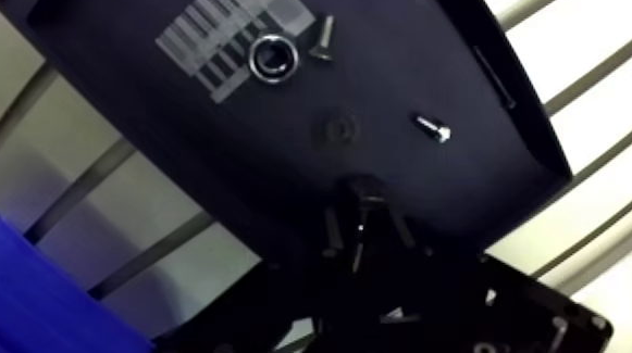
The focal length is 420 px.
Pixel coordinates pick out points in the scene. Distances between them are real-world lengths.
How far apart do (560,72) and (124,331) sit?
0.272 m

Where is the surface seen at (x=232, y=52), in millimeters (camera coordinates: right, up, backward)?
(-31, 47, -150)

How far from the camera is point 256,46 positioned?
140 mm

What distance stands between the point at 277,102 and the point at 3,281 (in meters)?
0.161

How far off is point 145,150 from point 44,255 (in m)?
0.118

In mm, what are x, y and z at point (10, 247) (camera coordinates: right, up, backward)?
(-161, -37, -175)

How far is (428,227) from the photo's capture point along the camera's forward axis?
7.57 inches

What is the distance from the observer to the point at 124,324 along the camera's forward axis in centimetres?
21.8

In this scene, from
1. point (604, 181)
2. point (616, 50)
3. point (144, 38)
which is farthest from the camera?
point (604, 181)

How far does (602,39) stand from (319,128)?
14.8cm

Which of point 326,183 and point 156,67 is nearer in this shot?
point 156,67

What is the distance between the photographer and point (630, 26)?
0.158m

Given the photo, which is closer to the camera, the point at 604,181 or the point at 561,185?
the point at 561,185

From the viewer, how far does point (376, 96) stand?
16.2 centimetres

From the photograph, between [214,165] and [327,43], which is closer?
[327,43]

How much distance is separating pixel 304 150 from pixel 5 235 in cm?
16.6

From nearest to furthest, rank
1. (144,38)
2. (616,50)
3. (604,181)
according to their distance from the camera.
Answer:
(144,38) < (616,50) < (604,181)

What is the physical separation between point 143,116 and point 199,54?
0.034m

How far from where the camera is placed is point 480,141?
174 mm

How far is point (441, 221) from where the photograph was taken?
19.1 cm

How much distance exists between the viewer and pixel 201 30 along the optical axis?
145mm

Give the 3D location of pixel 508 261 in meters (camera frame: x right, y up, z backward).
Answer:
(0.111, -0.048, -0.218)

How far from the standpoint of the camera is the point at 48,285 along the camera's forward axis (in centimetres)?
18.5
